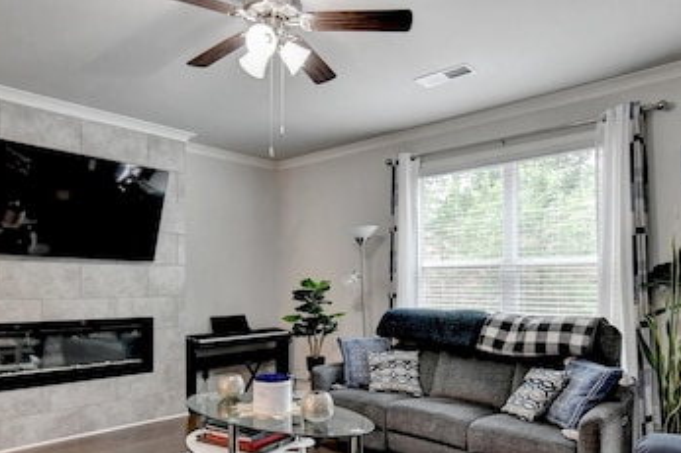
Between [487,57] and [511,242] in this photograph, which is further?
[511,242]

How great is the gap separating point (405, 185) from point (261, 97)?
5.04 ft

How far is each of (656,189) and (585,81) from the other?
883 millimetres

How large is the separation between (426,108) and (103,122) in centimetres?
265

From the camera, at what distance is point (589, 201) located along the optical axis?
13.1 ft

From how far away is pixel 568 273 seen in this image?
4033 mm

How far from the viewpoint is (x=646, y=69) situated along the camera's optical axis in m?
3.80

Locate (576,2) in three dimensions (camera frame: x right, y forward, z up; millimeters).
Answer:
(1158, 2917, 1087)

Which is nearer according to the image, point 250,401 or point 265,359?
point 250,401

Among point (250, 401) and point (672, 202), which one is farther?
point (672, 202)

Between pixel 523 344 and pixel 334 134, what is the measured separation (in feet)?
8.57

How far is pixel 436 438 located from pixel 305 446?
940 millimetres

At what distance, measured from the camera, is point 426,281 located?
4.80 m

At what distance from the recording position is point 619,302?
11.9 ft

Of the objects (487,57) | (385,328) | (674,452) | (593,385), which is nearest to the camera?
(674,452)

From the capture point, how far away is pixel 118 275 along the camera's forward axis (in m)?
4.46

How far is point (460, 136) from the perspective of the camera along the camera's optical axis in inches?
186

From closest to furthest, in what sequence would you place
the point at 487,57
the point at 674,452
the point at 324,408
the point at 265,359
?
the point at 674,452 < the point at 324,408 < the point at 487,57 < the point at 265,359

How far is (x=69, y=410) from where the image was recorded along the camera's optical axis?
157 inches

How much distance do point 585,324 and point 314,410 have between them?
1.90 meters

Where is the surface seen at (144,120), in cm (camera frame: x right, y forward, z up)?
(-170, 462, 88)

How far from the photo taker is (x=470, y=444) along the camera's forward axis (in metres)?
3.07

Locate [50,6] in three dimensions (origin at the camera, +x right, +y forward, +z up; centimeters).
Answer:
(-148, 277, 109)
